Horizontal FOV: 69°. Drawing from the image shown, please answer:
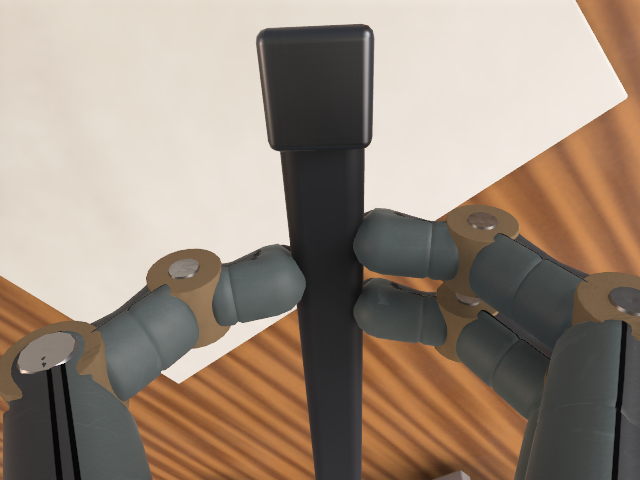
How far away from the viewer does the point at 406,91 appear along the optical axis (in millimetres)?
223

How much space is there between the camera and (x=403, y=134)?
0.236 metres

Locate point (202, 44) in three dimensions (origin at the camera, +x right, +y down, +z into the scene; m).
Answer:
(-0.054, -0.090, 0.216)

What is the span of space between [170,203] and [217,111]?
65mm

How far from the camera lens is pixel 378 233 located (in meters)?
0.092

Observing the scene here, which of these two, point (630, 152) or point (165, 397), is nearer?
point (630, 152)

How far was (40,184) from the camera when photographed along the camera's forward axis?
0.873 feet

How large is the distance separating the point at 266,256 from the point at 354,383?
4.8 cm

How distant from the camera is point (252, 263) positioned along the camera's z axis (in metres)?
0.098

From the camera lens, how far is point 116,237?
286 mm

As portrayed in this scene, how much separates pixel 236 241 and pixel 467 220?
8.20 inches

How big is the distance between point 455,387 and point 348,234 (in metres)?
0.305

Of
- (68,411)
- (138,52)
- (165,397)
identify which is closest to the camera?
(68,411)

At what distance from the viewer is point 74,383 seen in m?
0.073

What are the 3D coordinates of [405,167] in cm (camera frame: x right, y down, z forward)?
(4.5, -3.8, 24.7)

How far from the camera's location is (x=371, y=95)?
0.075 metres

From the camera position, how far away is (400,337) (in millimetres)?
104

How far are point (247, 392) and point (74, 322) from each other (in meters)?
0.314

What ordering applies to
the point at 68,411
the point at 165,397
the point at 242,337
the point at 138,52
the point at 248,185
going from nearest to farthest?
the point at 68,411, the point at 138,52, the point at 248,185, the point at 242,337, the point at 165,397

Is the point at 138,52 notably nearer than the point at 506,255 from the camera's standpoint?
No

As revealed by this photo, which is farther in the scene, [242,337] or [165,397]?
[165,397]

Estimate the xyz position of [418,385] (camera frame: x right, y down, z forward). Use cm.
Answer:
(7.6, 11.2, 36.1)
